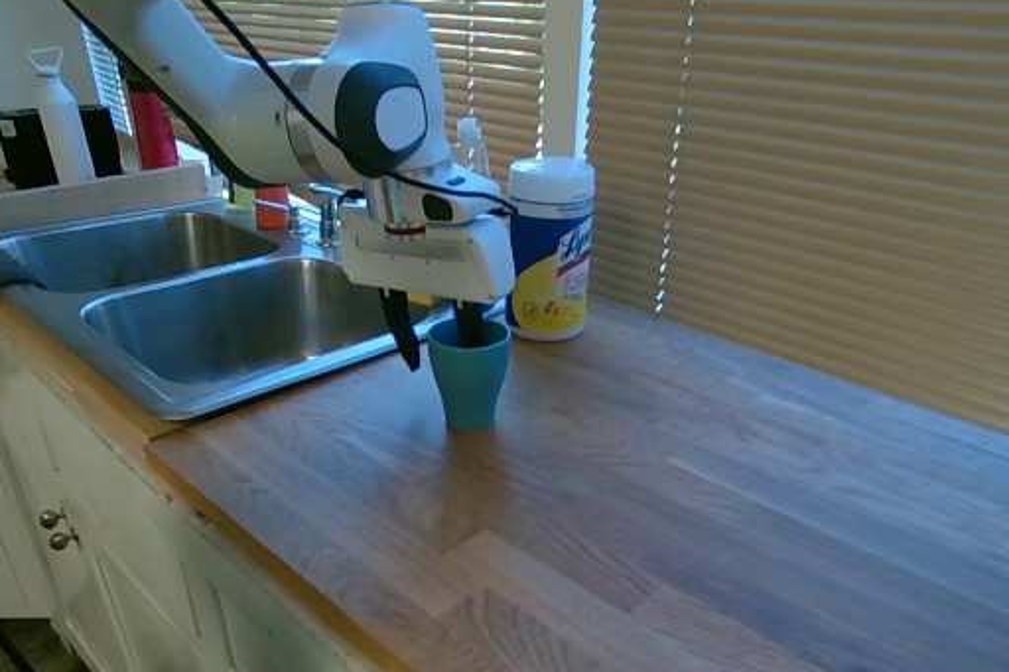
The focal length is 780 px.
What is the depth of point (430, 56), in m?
0.66
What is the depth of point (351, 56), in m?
0.59
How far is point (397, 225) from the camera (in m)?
0.73
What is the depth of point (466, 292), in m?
0.73
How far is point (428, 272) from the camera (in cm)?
75.0
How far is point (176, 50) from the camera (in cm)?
55.9
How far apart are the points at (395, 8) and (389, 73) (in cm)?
7.6
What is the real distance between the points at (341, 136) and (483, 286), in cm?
18.9
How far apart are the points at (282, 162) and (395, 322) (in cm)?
23.2
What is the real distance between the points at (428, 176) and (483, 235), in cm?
7.2
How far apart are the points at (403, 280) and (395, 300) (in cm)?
3.6
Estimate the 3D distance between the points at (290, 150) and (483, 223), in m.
0.17
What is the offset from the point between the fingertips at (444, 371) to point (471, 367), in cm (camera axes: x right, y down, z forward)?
3.0, 0.0, -4.3
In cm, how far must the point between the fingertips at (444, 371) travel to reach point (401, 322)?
6.9
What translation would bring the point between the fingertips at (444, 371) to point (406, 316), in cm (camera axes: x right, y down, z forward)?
-3.9, -5.8, -0.7
